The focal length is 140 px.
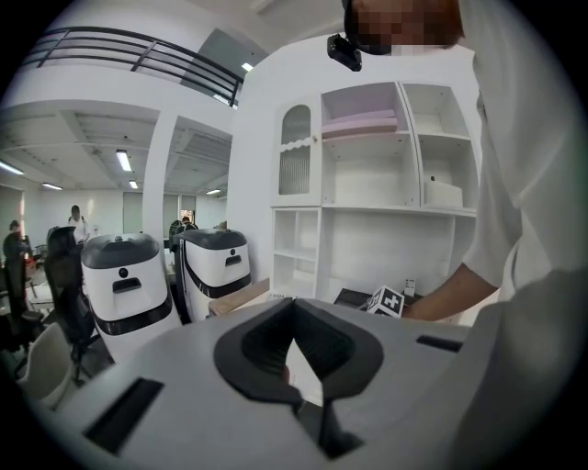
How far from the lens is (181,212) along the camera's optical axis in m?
4.369

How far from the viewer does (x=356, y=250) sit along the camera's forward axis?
0.811 meters

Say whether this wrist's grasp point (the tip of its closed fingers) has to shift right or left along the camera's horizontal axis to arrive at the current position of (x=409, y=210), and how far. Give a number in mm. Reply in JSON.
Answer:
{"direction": "right", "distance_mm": 447}

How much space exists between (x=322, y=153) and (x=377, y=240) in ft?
1.864

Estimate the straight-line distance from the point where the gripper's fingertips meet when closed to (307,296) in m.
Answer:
0.722

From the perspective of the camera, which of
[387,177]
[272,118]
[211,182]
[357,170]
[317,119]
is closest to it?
[317,119]

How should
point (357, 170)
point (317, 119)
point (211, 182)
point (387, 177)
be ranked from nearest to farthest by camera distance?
point (317, 119) < point (387, 177) < point (357, 170) < point (211, 182)

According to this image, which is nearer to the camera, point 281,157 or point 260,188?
point 281,157

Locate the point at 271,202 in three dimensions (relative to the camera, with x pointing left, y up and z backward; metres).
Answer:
(0.119, 0.167, -0.751)

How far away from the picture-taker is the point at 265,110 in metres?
1.224

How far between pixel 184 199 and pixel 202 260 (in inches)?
202.57

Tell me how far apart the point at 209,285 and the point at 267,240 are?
1.999 ft

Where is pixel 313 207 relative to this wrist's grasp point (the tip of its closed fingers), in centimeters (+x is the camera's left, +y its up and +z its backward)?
(-8.8, 17.2, -52.0)

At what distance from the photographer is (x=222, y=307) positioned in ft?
2.284

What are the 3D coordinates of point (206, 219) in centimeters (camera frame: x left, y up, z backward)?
(330.5, 48.5, -477.2)

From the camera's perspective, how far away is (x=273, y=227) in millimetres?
761

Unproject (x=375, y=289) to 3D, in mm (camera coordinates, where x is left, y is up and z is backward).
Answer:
(-506, -352, -743)

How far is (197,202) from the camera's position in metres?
4.662

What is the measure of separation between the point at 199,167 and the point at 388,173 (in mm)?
4007

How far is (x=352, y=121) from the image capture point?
470 mm

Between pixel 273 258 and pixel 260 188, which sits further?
pixel 260 188

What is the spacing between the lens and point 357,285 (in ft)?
2.656

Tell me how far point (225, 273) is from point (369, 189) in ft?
3.833

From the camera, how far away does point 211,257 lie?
934 mm

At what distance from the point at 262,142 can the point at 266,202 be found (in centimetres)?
64.9

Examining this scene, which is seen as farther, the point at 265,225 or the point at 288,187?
the point at 265,225

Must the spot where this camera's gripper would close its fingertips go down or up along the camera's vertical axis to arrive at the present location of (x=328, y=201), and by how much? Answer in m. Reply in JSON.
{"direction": "up", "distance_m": 0.216}
